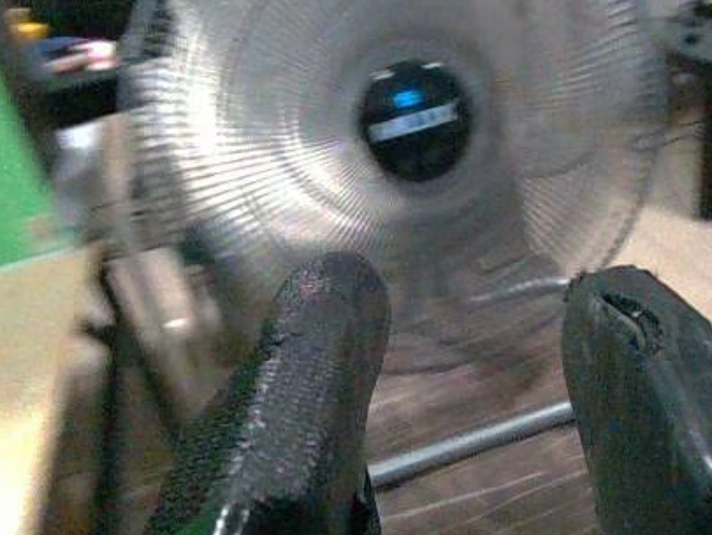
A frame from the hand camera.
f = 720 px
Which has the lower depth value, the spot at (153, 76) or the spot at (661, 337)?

The spot at (661, 337)

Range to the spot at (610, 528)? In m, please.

0.076 m

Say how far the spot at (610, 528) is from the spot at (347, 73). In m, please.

0.474 m

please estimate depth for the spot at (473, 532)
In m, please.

0.643 m

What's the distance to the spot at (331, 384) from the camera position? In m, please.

0.069 m

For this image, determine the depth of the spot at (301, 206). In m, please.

0.528 m

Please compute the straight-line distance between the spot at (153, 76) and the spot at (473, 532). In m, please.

0.464 m

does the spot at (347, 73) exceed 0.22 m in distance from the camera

Yes

